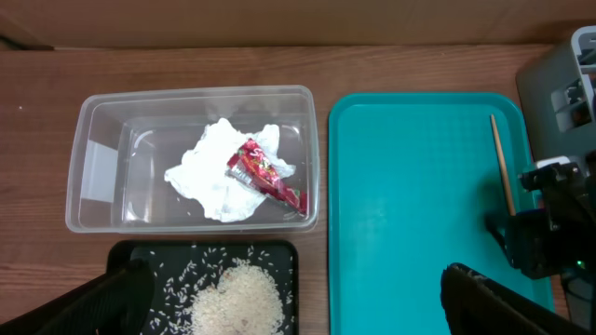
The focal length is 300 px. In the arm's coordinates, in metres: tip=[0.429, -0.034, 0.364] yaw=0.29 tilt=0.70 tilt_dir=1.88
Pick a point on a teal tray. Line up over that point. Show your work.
Teal tray: at (416, 189)
Spot straight below the gripper: (301, 249)
Offset right in the picture: about 0.176 m
Offset up in the picture: about 0.091 m
Picture right, in the arm's axes = (cos(yaw), sin(yaw)) = (cos(0.29), sin(0.29)) = (0.958, 0.286)
Picture up, in the arm's axes = (-sin(yaw), cos(yaw)) = (-0.286, 0.958)
Move = offset right * picture right + offset up * picture up = 0.176 * (0.958, 0.286) + 0.091 * (-0.286, 0.958) = (0.143, 0.138) m
New position = tip + move = (0.429, -0.034) + (0.143, 0.138) = (0.572, 0.104) m
Distance to move = sqrt(0.143^2 + 0.138^2) = 0.199 m
Lined up already (within 0.02 m)? 0.199 >= 0.02, so no
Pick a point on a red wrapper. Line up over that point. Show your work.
Red wrapper: at (251, 168)
Spot straight below the gripper: (301, 249)
Offset right in the picture: about -0.071 m
Offset up in the picture: about 0.111 m
Picture right, in the arm's axes = (cos(yaw), sin(yaw)) = (cos(0.29), sin(0.29)) = (0.958, 0.286)
Picture up, in the arm's axes = (-sin(yaw), cos(yaw)) = (-0.286, 0.958)
Move = offset right * picture right + offset up * picture up = -0.071 * (0.958, 0.286) + 0.111 * (-0.286, 0.958) = (-0.100, 0.086) m
New position = tip + move = (0.429, -0.034) + (-0.100, 0.086) = (0.329, 0.052) m
Distance to move = sqrt((-0.100)^2 + 0.086^2) = 0.132 m
Lined up already (within 0.02 m)? 0.132 >= 0.02, so no
